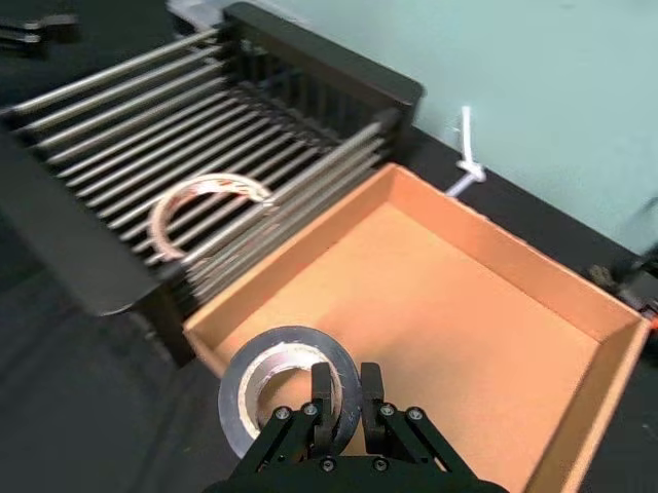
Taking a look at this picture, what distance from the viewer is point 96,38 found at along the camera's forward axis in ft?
1.655

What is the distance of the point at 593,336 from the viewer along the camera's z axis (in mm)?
276

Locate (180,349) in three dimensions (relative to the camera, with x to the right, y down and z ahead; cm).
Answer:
(-8.9, 5.7, 23.7)

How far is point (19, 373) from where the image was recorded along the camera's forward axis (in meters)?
0.246

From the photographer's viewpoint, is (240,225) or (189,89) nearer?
(240,225)

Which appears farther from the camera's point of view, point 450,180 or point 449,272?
point 450,180

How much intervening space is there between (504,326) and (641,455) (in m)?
0.101

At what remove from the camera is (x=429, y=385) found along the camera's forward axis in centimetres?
25.2

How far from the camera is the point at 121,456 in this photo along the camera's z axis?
22.1cm

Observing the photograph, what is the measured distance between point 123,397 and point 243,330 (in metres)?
0.080

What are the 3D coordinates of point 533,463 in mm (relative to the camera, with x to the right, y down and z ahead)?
(114, 120, 227)

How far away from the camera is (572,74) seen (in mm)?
295

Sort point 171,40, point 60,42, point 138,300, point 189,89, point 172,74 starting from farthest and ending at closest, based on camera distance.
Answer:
point 171,40 > point 189,89 > point 172,74 > point 60,42 > point 138,300

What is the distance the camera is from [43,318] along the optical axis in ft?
0.878

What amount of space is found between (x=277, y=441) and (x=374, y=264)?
0.590 ft

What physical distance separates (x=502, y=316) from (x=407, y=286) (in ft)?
0.226

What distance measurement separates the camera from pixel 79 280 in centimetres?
18.7

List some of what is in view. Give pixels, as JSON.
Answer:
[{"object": "silver tape", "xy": [265, 392]}]
